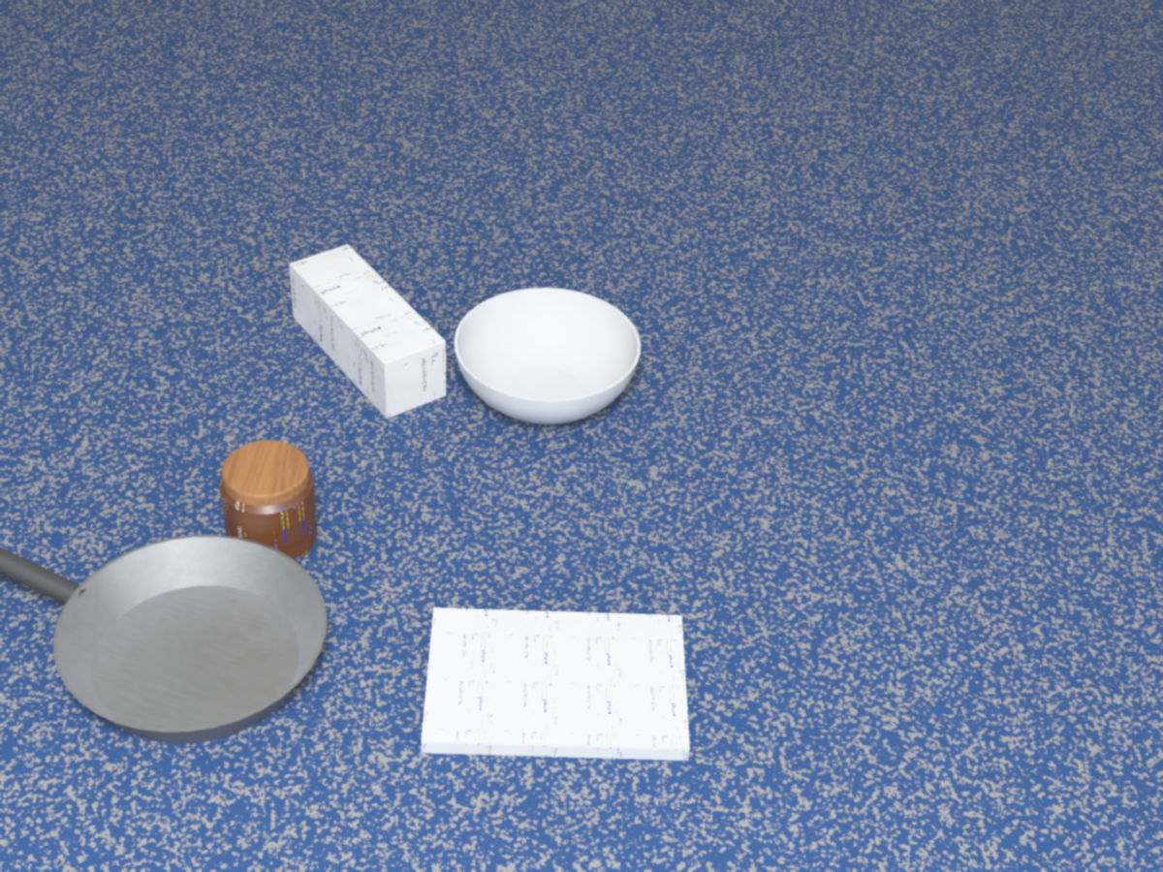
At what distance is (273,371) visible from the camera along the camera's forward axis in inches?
74.43

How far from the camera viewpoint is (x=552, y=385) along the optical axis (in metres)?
1.887

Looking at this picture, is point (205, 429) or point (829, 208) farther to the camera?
point (829, 208)

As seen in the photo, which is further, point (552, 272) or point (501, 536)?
point (552, 272)

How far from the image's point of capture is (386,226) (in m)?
2.117

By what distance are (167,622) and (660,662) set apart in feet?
1.507

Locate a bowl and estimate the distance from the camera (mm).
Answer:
[547, 354], 1920 mm

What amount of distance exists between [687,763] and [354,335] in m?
0.614

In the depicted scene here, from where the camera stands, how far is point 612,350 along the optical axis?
1.893 metres

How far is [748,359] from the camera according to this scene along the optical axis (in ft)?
6.375

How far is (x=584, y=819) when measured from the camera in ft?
4.760

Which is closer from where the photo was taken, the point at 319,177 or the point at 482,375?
the point at 482,375

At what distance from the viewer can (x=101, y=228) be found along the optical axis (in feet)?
6.848

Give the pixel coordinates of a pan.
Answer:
(183, 635)

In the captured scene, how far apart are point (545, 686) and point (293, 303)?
63.0 centimetres

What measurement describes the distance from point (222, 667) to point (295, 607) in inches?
3.46

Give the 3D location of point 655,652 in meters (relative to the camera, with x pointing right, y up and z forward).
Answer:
(0.068, -0.199, 1.577)

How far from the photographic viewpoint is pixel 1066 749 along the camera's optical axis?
153.1 centimetres

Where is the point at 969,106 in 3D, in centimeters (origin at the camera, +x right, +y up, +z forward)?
(54.5, 46.3, 240.7)
